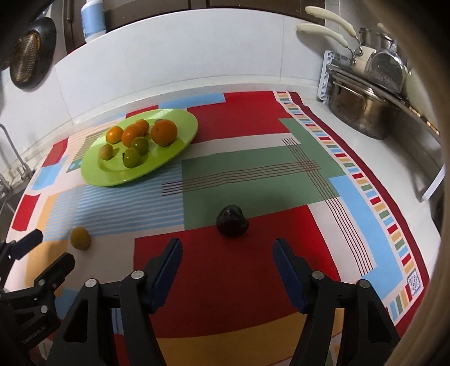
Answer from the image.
Query: If a fog effect that thickens with distance were added to this image, which of the large orange located at <164, 131> or the dark fruit located at <232, 224> would stay more clearly visible?
Result: the dark fruit
Query: For someone standing across from the camera and looking straight back at it, is the dark fruit located at <232, 224> to the left or right of the large orange located at <164, 131>?
Result: left
Query: Hauling the dark fruit located at <232, 224> over to the large orange located at <164, 131>, which side of the dark fruit located at <232, 224> is the leading side, left or right?
Result: left
Query: After a quarter turn clockwise of the image, which of the dark fruit located at <232, 224> or the large orange located at <164, 131> lies closer to the right edge?
Result: the large orange
